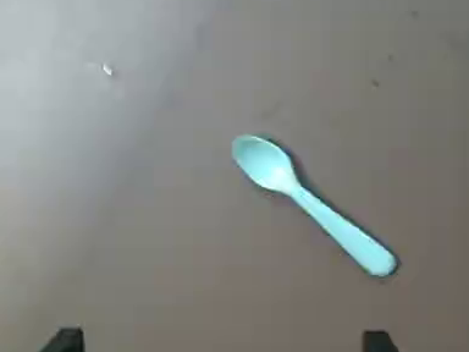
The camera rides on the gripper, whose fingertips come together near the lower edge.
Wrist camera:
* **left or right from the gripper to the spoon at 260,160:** right
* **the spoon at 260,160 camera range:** 38.7 centimetres
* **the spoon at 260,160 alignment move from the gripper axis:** 1.4 centimetres to the right, 3.5 centimetres up
